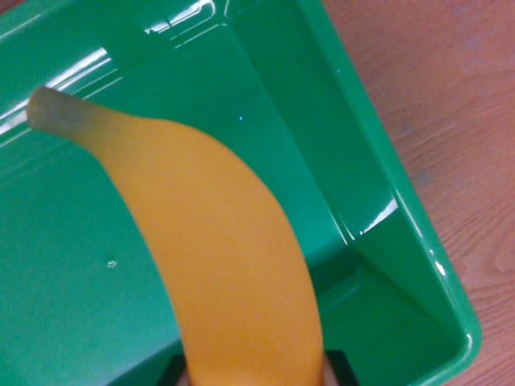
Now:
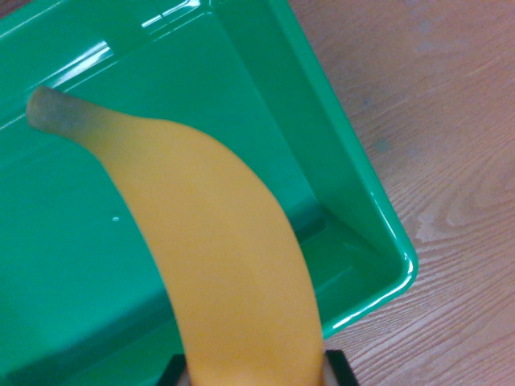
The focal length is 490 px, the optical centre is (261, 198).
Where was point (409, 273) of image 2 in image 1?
[469, 348]
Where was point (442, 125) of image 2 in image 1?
[493, 154]
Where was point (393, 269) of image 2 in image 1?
[448, 342]
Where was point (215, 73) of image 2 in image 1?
[230, 95]
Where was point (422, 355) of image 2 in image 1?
out of view
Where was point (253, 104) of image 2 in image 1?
[274, 130]
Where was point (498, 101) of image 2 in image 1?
out of view
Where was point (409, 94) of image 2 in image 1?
[456, 119]
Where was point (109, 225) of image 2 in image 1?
[105, 272]
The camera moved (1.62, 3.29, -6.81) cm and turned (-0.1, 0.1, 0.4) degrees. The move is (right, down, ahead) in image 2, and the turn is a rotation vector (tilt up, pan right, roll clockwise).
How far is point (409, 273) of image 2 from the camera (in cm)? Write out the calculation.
Same point in image 1: (469, 348)
Lens distortion: small
Corrected for the turn = (469, 348) rotated by (0.1, -0.1, -0.4) degrees = (469, 346)
Shift in y = 346 - 273 = 73 px
Pixels from centre = 346 - 198 = 148 px
Depth = (focal length · move down - pixels from centre · move ahead) / shift = (490 · 3.29 - 148 · (-6.81)) / 73 = (1612.1 - (-1007.88)) / 73 = 2619.98 / 73 = 35.9 cm
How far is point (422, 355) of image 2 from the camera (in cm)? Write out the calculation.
Same point in image 1: out of view, so can't triangulate
Depth ≈ 52.8 cm
